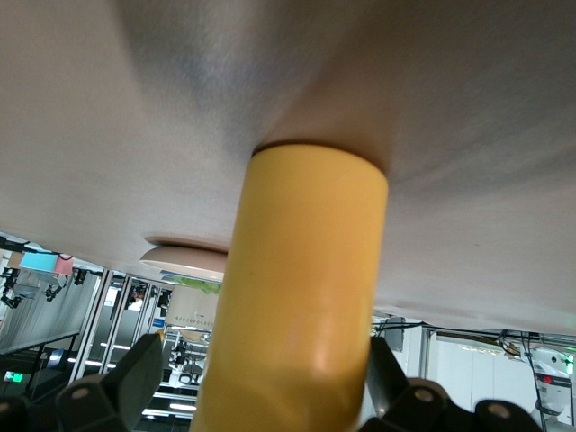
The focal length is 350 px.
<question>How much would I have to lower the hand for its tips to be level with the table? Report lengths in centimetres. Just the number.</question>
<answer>7.7</answer>
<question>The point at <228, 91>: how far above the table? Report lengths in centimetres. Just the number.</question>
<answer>0.0</answer>
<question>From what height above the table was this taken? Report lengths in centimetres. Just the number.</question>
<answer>6.3</answer>
